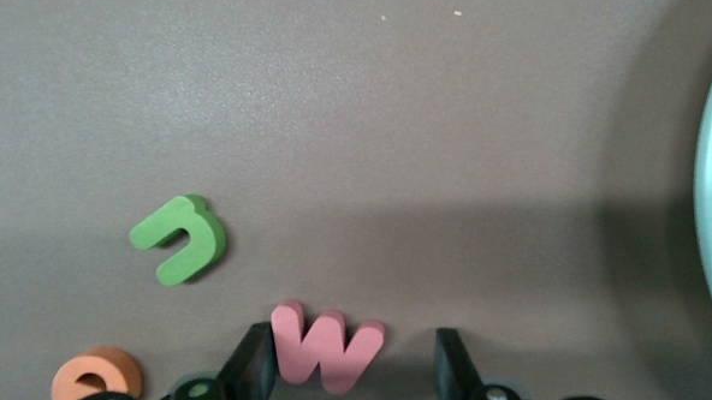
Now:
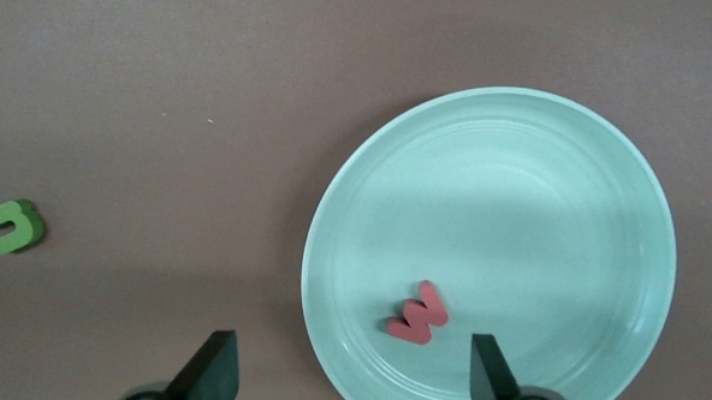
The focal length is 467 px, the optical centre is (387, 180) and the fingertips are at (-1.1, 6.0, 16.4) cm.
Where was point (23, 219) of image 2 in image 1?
[199, 223]
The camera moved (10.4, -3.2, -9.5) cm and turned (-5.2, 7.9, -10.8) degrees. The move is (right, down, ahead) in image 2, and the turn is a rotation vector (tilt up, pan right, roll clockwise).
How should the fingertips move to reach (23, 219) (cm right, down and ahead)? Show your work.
In image 1: (199, 223)
Lens distortion: small
Without the rotation = (199, 223) rotated by (5.2, -7.9, 10.8) degrees = (119, 137)
Disparity in x = 119 - 23 = 96 px
Pixels from centre = 119 - 387 = -268 px
Depth = (focal length * move right - pixels from centre * move ahead) / disparity = (467 * 10.4 - (-268) * (-9.5)) / 96 = (4856.8 - 2546) / 96 = 2310.8 / 96 = 24.1 cm
Right of the camera: about -19.1 cm
Down from the camera: about 2.0 cm
Offset = (right, down, depth) - fingertips = (-19.1, 2.0, 24.1) - (-1.1, 6.0, 16.4) = (-18.0, -4.0, 7.7) cm
Between the fingers? no
